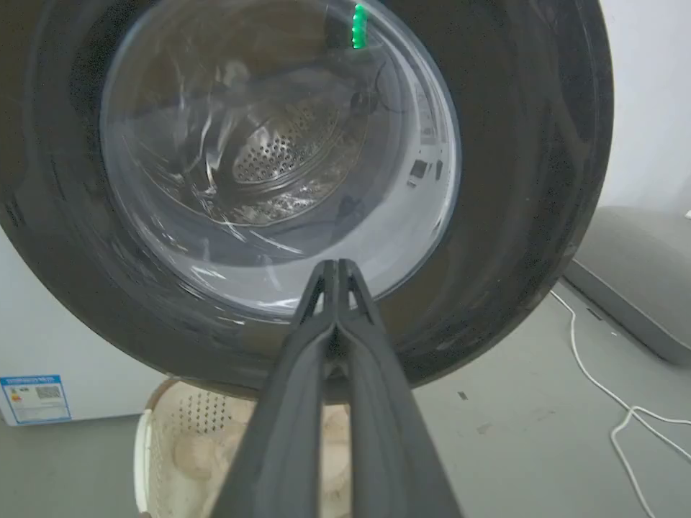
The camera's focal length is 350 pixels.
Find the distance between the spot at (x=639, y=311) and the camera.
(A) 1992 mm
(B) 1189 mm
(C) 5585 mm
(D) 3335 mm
B
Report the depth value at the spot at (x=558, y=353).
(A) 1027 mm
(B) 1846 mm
A
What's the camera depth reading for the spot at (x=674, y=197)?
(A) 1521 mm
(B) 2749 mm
A
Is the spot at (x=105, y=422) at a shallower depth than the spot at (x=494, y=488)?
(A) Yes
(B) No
A
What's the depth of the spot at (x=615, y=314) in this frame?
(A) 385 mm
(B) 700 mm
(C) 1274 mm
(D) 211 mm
C
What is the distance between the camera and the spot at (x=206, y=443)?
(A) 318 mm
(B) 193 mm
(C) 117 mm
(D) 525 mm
D
